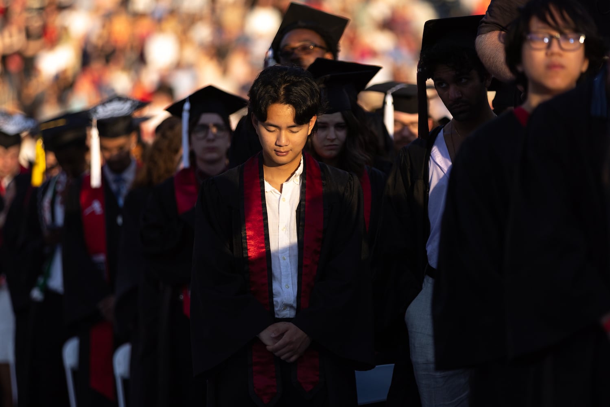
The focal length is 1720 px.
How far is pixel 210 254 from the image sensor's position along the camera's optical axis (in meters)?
6.36

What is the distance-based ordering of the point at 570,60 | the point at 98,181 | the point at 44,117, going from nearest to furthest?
the point at 570,60, the point at 98,181, the point at 44,117

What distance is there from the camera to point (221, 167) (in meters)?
9.78

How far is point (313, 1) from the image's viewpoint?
25078 mm

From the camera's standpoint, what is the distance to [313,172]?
6.67 metres

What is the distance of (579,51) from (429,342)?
2.03m

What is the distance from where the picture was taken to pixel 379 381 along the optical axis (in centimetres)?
838

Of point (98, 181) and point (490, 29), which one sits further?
point (98, 181)

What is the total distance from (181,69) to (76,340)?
48.5 feet

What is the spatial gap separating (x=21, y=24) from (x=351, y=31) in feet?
30.6

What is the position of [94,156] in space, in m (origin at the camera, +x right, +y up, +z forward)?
(-1.48, 0.33, 12.11)

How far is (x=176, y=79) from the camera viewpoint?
2678 cm

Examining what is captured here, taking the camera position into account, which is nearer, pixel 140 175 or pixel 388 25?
pixel 140 175

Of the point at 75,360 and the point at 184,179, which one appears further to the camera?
the point at 75,360

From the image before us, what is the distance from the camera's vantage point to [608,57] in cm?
502

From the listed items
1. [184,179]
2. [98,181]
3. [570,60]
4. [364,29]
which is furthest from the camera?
[364,29]

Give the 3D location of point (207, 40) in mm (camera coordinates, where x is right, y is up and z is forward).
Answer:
(-1547, 2575, 27312)

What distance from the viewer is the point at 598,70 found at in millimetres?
5148

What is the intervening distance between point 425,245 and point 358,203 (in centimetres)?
32

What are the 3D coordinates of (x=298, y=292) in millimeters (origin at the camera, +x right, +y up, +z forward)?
(-23, -330, 6371)

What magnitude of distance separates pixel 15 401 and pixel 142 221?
5.70 metres

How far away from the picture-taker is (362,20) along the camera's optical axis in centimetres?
2461

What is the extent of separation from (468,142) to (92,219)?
7.76 meters
